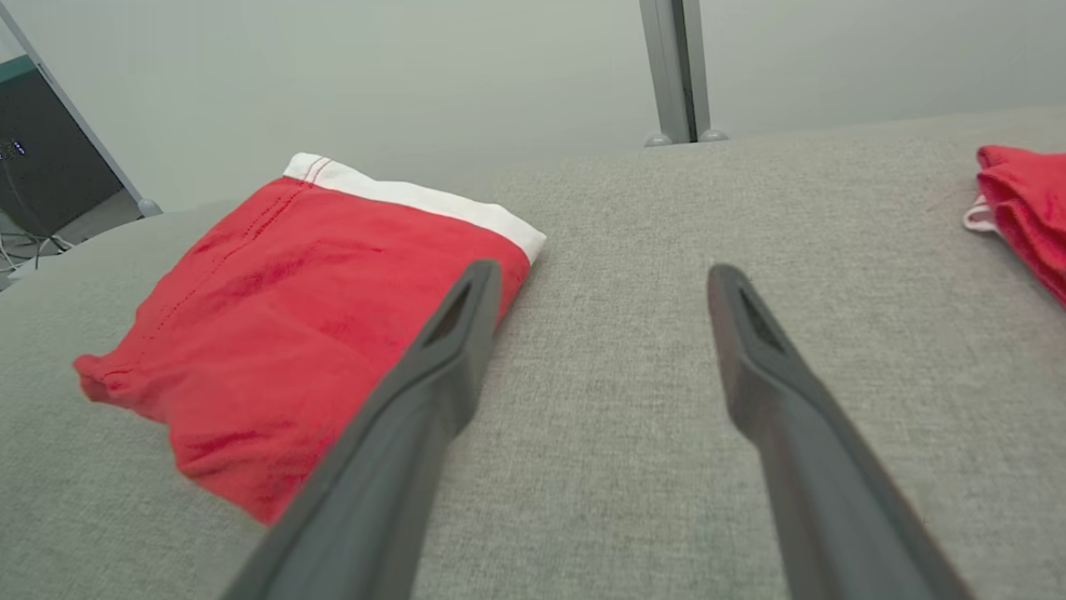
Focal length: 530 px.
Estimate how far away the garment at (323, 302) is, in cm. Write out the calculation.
True size ≈ 14.4 cm
Opposite edges: (170, 438), (446, 193)
Size in pixels = √((446 - 170)² + (438 - 193)²) = 369 px
Depth = focal length × true size / size in pixels = 530 × 14.4 / 369 = 20.7 cm
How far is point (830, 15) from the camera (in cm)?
56.9
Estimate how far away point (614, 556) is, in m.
0.150
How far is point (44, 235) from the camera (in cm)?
147.1
